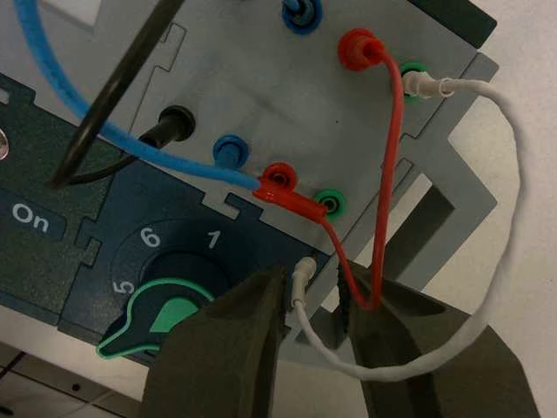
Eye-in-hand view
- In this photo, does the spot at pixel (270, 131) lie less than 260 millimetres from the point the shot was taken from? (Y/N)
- Y
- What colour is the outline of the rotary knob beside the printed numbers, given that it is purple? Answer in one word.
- Green
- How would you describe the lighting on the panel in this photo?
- The lighting on the panel is rather dim, with the dark parts looking shadowy.
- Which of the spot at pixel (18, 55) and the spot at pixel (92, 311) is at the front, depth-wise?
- the spot at pixel (18, 55)
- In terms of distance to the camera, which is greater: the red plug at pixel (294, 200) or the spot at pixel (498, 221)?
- the spot at pixel (498, 221)
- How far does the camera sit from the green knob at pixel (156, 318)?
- 159 millimetres
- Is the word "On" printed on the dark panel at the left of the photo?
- Yes, the word "On" is printed there.
